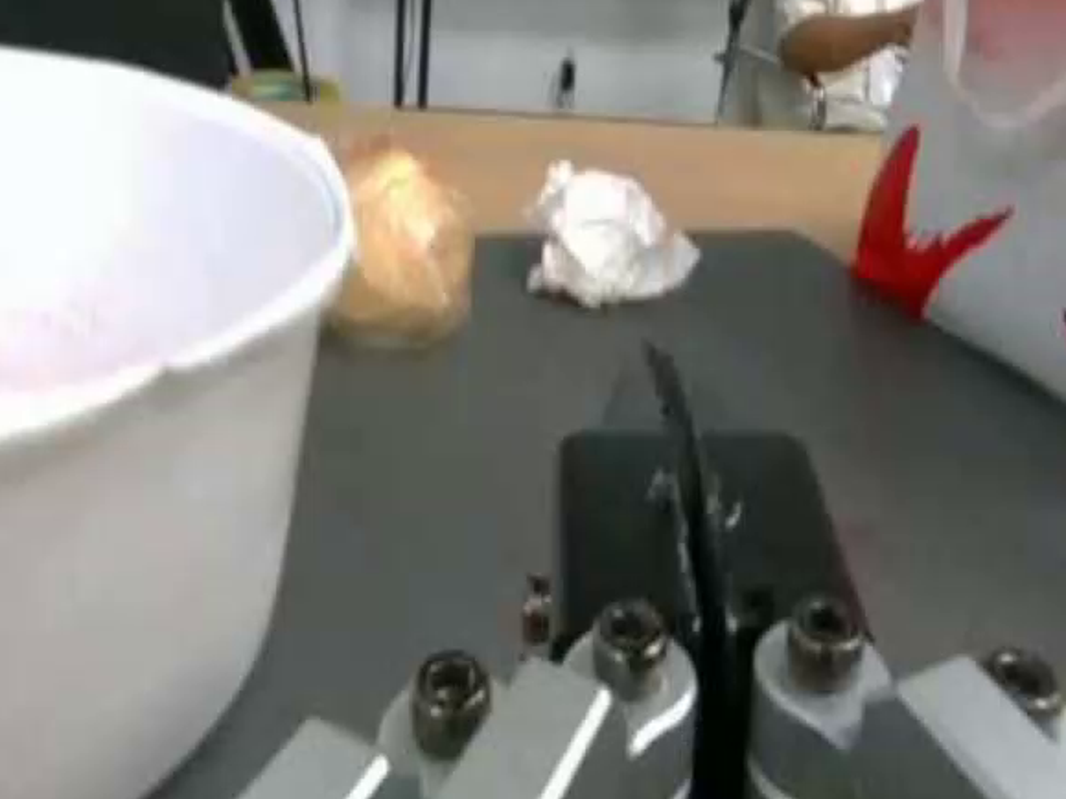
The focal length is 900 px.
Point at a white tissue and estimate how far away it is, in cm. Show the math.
Pixel: (614, 247)
Opposite edges: (535, 223), (694, 264)
Span in the image = √((694 - 535)² + (264 - 223)²) = 164 px
True span ≈ 8.7 cm
Depth = focal length · true span / span in the image = 900 · 8.7 / 164 = 47.7 cm
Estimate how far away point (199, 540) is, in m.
0.19
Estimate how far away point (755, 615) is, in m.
0.10
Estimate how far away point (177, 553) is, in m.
0.18
